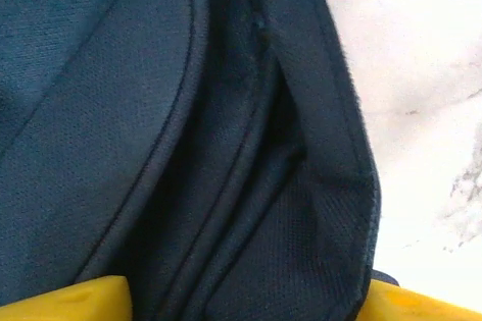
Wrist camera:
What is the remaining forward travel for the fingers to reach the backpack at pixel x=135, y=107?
Around 1.5 centimeters to go.
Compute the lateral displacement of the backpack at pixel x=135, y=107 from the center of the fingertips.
That's 2.3 centimeters to the left.
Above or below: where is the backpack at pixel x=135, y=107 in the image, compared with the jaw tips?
In the image, the backpack at pixel x=135, y=107 is above the jaw tips.
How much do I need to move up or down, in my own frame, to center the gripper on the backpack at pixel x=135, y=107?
Estimate: 4.2 centimeters up.
